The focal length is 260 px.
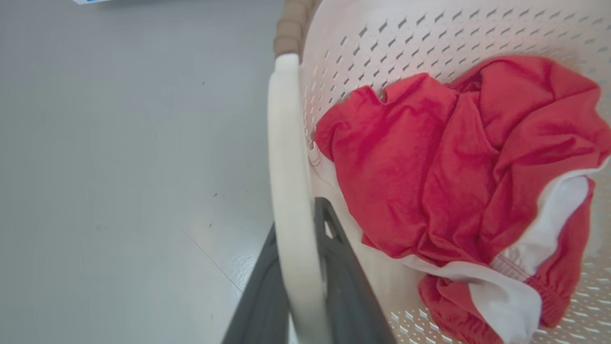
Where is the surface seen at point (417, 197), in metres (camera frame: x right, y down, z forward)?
(0.078, 0.018, 0.176)

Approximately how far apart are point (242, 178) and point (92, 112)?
5.42 inches

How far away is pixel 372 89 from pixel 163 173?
0.185 metres

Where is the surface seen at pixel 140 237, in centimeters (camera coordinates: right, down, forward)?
(-14.0, 5.5, 21.7)

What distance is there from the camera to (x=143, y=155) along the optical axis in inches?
8.76

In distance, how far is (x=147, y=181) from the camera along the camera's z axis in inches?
8.70

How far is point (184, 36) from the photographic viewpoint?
0.769ft

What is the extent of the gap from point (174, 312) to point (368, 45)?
0.256 metres

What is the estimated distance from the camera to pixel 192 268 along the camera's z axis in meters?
0.218

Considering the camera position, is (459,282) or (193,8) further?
(193,8)

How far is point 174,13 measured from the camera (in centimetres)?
23.5

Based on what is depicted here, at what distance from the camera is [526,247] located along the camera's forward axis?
0.449 ft

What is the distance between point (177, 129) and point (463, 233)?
0.780ft

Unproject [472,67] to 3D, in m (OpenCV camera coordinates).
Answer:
(0.132, -0.082, 0.201)

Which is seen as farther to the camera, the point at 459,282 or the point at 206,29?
the point at 206,29

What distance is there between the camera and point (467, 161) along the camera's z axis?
178 millimetres

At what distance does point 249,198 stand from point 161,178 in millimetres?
77

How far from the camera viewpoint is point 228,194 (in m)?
0.227

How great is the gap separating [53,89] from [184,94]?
0.110 meters

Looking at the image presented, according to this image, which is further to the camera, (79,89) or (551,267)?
(79,89)

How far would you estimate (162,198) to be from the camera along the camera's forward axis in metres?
0.221
